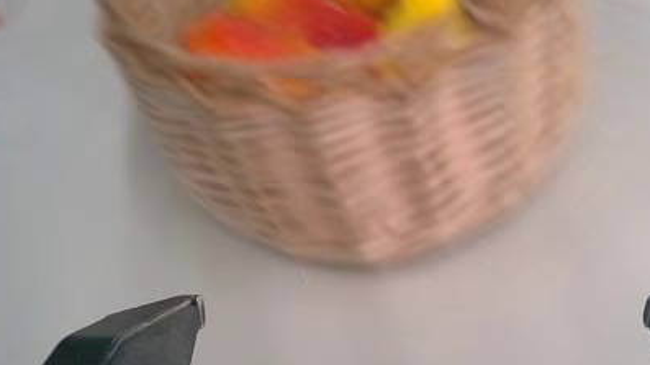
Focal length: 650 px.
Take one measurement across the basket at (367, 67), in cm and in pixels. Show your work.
Real size: about 16.7 cm
Opposite edges: (120, 67), (582, 67)
Size in pixels = 582 - 120 = 462 px
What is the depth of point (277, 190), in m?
0.228
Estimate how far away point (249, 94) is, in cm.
19.4
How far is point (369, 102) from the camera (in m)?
0.196
